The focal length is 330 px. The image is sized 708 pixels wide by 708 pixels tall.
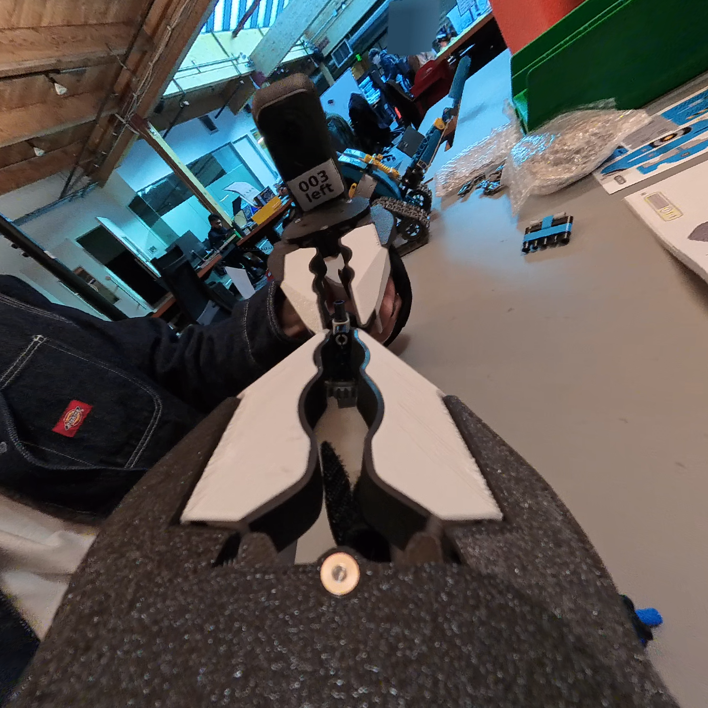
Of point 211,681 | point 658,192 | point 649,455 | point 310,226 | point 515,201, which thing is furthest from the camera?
point 515,201

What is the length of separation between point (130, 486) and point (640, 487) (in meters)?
0.439

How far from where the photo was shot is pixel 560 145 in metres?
0.343

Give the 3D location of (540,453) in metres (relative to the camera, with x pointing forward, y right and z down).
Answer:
(0.182, 0.103, 0.055)

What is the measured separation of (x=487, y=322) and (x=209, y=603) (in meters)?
0.282

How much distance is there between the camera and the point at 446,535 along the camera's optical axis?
0.198 feet

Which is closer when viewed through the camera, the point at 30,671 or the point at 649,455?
the point at 30,671

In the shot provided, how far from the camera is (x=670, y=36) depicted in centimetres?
34.8

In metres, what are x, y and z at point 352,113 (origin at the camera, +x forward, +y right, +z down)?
(3.871, -0.039, -2.773)

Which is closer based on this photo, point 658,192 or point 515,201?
point 658,192

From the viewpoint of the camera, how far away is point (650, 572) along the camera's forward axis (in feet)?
0.414

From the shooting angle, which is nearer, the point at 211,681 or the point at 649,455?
the point at 211,681

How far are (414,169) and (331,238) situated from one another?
0.318 m

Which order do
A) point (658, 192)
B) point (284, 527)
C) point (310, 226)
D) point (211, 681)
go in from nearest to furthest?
point (211, 681) → point (284, 527) → point (310, 226) → point (658, 192)

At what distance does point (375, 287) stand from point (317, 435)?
0.184 meters

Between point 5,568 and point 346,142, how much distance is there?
4.157 meters

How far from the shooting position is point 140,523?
60 mm

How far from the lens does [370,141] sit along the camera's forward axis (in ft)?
13.682

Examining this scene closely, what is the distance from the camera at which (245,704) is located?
0.037 meters

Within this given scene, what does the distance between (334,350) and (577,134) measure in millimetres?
368

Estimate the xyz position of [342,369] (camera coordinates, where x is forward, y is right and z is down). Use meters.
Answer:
(0.138, -0.005, 0.007)

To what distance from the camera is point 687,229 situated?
0.229 metres

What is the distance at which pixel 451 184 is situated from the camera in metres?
0.564
